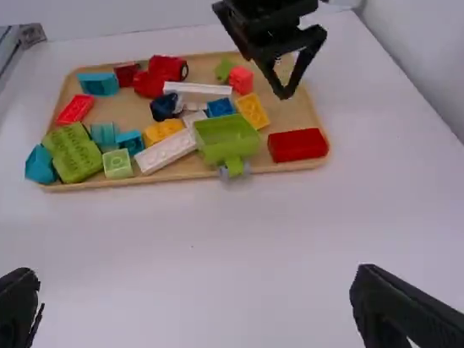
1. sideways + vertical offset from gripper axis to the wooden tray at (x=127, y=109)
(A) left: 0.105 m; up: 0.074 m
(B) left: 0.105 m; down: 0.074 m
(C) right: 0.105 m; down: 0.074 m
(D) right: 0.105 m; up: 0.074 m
B
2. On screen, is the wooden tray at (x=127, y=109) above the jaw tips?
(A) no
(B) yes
B
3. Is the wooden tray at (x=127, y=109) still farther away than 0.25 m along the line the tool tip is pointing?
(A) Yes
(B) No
A
